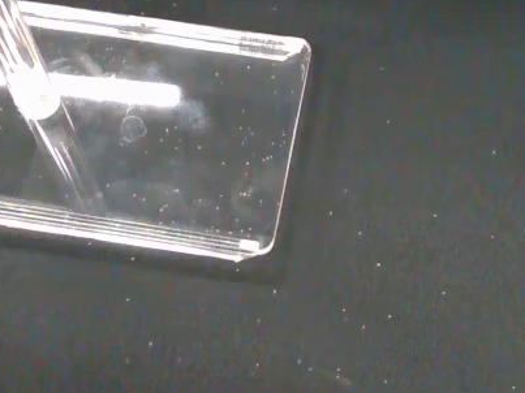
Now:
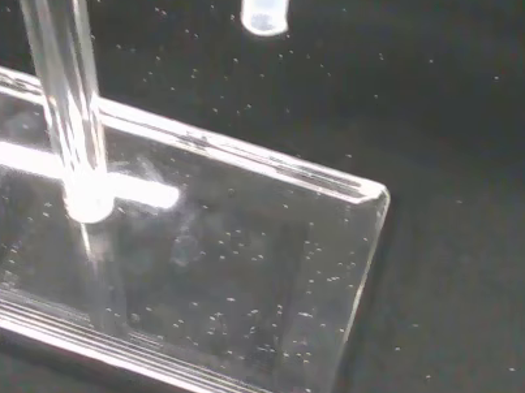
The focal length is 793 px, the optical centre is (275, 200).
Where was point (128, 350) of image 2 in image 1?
[97, 223]
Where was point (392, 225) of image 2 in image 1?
[319, 75]
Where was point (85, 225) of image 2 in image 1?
[38, 122]
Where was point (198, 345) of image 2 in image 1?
[158, 209]
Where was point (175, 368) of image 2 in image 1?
[141, 231]
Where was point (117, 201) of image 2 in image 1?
[63, 95]
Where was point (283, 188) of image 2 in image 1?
[213, 57]
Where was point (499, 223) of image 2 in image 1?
[415, 55]
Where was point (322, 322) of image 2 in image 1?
[263, 171]
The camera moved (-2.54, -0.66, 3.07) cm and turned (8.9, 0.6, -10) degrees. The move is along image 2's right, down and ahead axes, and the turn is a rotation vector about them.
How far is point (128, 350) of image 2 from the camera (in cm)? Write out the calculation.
Same point in image 1: (97, 223)
Lens distortion: small
Without the rotation = (97, 223) rotated by (-8.9, -0.6, 10) degrees = (74, 315)
Shift in x = 74 - 128 = -54 px
Pixels from centre = 74 - 275 = -201 px
Depth = (focal length * move right - pixels from centre * move ahead) / shift = (793 * (-2.54) - (-201) * 3.07) / (-54) = (-2014.22 - (-617.07)) / (-54) = -1397.15 / (-54) = 25.9 cm
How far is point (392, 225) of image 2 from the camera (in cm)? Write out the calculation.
Same point in image 1: (319, 75)
Lens distortion: small
Without the rotation = (319, 75) rotated by (-8.9, -0.6, 10) degrees = (320, 207)
Shift in x = 320 - 392 = -72 px
Pixels from centre = 320 - 275 = 45 px
Depth = (focal length * move right - pixels from centre * move ahead) / shift = (793 * (-2.54) - 45 * 3.07) / (-72) = (-2014.22 - 138.15) / (-72) = -2152.37 / (-72) = 29.9 cm
